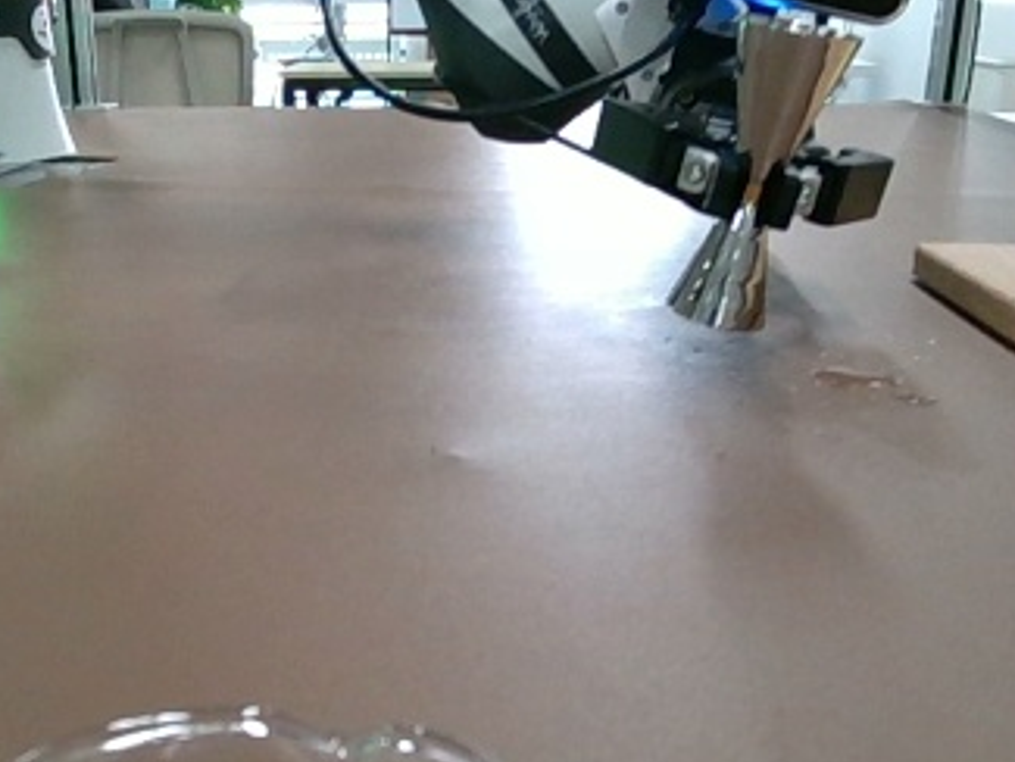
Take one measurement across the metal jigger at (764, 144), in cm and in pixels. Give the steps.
True size ≈ 13.4 cm
Opposite edges: (704, 324), (805, 22)
Size in pixels = √((805 - 704)² + (324 - 22)²) = 318 px
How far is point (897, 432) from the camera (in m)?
0.404
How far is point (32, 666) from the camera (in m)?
0.269
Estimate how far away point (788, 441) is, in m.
0.399
